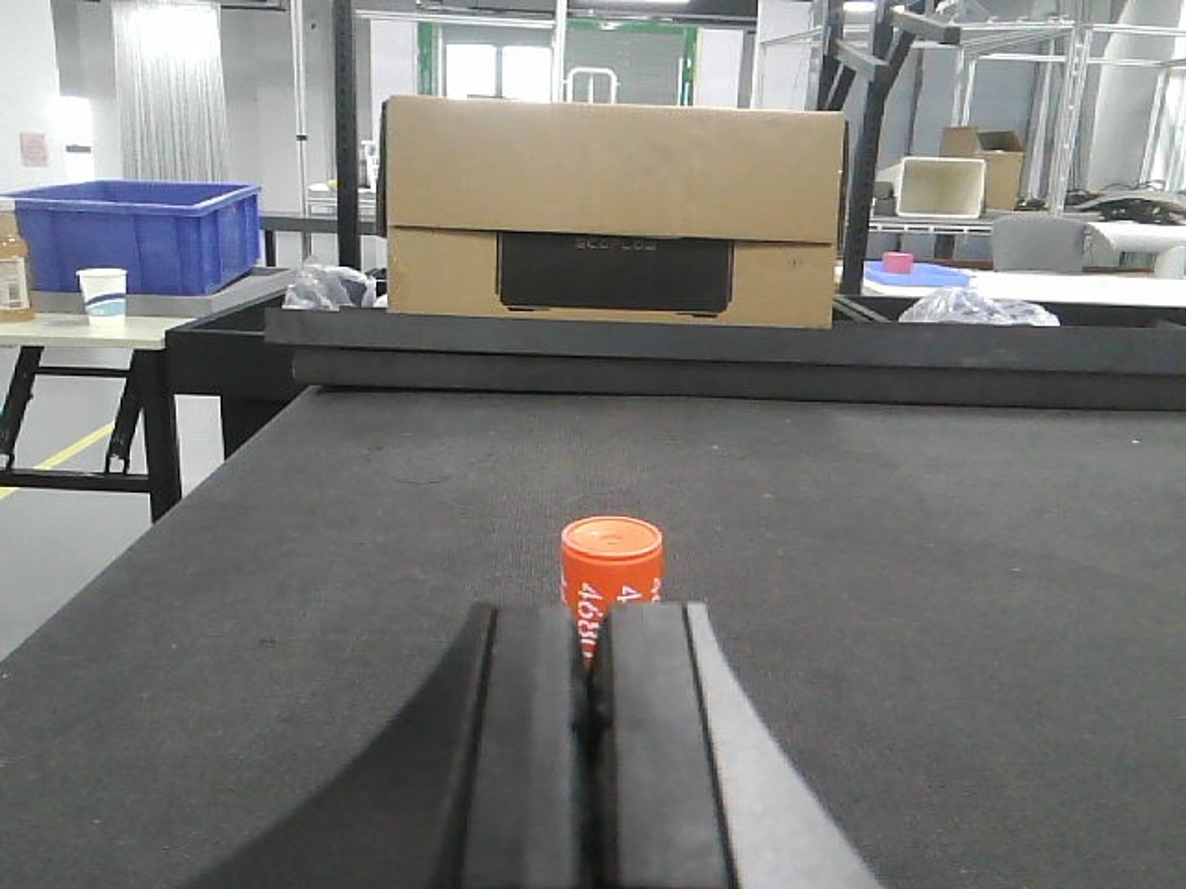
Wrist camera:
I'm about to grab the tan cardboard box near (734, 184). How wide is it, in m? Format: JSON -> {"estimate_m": 0.205}
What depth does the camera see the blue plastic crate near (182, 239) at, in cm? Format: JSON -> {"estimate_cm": 136.1}
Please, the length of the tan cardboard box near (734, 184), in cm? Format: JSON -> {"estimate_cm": 44.8}
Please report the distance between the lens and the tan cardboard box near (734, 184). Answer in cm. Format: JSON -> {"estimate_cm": 90.1}
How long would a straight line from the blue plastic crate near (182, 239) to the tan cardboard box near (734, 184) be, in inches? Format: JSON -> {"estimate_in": 34.0}
